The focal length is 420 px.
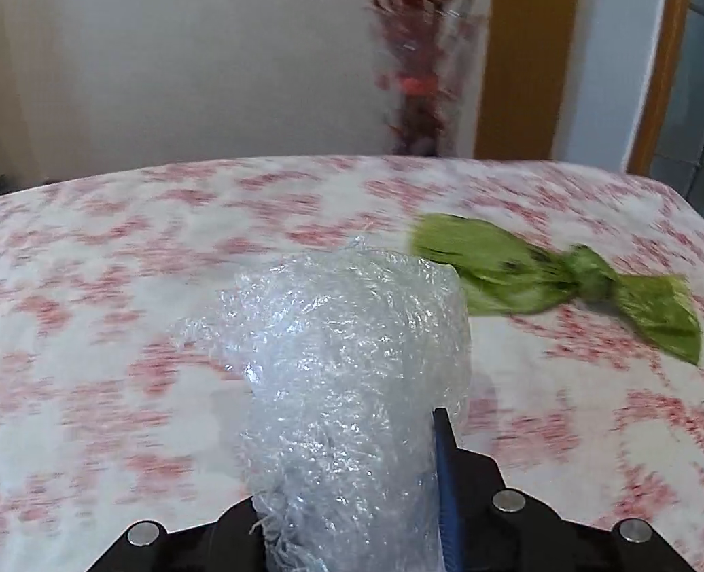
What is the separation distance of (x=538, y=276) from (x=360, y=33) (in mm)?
628

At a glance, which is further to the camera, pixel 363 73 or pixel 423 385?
pixel 363 73

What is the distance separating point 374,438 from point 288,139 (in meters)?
0.771

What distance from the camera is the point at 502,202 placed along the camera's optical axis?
31.4 centimetres

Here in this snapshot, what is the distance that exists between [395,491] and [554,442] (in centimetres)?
9.9

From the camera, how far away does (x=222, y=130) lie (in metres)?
0.774

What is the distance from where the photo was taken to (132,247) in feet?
0.916

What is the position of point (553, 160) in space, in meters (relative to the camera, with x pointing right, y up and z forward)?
(0.416, 0.272, 0.784)

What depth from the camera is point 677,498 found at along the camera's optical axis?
0.406 feet

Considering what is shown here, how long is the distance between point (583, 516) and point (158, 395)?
0.638 ft

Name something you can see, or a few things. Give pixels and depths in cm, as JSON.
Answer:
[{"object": "counter", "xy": [51, 352], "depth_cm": 20.1}, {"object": "bubble wrap", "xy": [348, 393], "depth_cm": 11.2}, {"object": "green bag", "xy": [554, 287], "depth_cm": 22.1}]

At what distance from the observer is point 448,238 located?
250 mm

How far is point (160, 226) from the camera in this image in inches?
11.77

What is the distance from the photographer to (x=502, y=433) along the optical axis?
0.161m

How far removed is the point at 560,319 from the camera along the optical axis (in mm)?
213

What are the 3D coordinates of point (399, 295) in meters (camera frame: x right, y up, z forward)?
(0.015, -0.003, 0.135)

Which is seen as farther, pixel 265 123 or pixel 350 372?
pixel 265 123

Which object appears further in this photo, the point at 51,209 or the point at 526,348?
the point at 51,209
